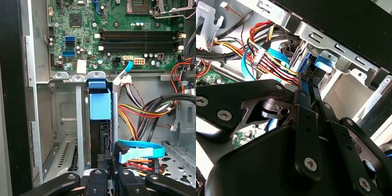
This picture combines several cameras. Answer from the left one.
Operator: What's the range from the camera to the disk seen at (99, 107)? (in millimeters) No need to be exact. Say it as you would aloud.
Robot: one hundred sixty-four millimetres
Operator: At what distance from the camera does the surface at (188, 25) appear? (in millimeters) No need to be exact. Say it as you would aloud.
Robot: three hundred twelve millimetres
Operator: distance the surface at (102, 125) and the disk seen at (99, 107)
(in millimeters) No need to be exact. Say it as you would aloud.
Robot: twenty-two millimetres
